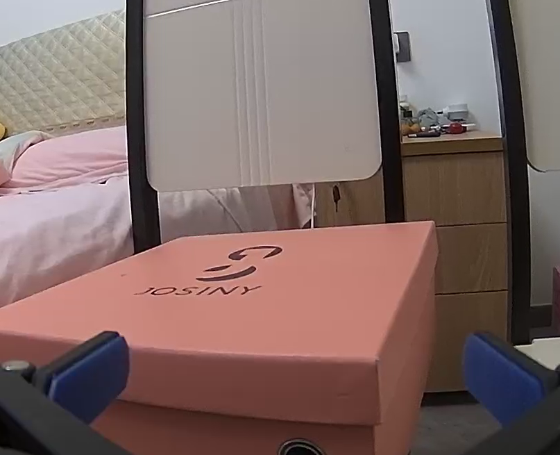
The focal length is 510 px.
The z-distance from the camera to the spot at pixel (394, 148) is 54.4 cm.
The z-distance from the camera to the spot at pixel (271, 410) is 23.7 cm.
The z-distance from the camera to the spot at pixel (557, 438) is 6.4 cm.
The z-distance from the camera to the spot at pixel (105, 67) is 146.9 cm.
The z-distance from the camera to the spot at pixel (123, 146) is 111.5 cm.
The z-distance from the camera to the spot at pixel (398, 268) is 35.2 cm.
